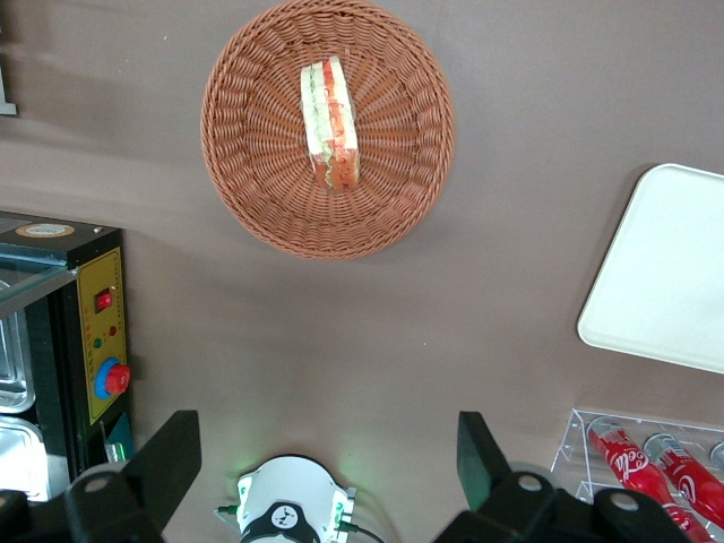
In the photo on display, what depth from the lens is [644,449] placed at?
2.289 ft

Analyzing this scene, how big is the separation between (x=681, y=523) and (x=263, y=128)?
703 millimetres

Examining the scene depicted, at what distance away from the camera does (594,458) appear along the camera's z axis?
0.702 meters

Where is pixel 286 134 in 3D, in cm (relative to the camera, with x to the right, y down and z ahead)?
(-9.8, -17.9, 54.6)

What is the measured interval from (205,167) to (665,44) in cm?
57.8

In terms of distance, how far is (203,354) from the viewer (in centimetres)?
67.3

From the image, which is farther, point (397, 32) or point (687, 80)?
point (687, 80)

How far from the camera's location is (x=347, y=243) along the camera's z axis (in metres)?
0.558

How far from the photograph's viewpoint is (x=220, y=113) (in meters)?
0.511

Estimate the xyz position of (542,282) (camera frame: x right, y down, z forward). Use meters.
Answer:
(0.249, 0.007, 0.614)

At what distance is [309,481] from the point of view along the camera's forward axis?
2.278 feet

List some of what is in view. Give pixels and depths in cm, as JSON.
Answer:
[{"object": "reddish-brown wicker basket", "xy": [250, 170], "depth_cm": 56.4}, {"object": "sandwich", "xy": [329, 123], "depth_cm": 45.0}, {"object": "cream tray", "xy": [679, 273], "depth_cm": 60.0}]

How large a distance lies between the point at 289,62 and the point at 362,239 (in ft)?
0.750

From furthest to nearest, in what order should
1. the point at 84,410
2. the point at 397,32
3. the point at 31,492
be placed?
the point at 31,492 > the point at 84,410 > the point at 397,32

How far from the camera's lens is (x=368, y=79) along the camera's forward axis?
522 millimetres

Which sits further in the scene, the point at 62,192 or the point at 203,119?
the point at 62,192

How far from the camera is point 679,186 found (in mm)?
560

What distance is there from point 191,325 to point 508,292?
46.6 cm
